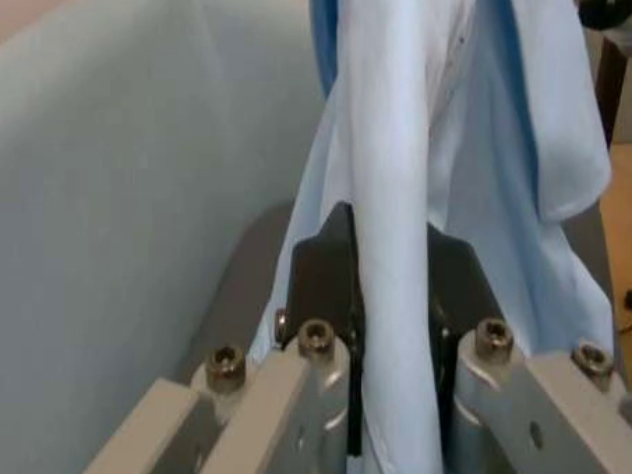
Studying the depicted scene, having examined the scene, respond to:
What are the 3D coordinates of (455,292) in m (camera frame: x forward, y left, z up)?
(0.106, -0.033, -0.010)

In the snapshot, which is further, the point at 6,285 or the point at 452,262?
the point at 6,285

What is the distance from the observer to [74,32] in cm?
56.6

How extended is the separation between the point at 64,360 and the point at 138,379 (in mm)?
121

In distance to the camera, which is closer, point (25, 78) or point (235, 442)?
point (235, 442)

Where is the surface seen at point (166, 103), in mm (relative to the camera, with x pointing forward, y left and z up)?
(677, 219, 147)

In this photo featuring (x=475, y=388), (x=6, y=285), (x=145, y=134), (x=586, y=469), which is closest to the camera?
(x=586, y=469)

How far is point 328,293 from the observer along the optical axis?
0.11 m

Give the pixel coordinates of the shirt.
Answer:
[396,250]

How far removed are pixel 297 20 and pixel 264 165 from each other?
0.629ft

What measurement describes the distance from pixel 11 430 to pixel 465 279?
1.703ft

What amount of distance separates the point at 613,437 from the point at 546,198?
11.9 cm

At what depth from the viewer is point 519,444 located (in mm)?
81

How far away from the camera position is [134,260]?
0.62 meters

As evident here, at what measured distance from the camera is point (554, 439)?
7.2 cm

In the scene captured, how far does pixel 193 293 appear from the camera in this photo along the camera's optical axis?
2.414 ft

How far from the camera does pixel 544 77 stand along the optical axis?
16.2 centimetres

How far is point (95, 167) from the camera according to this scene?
56.4 centimetres
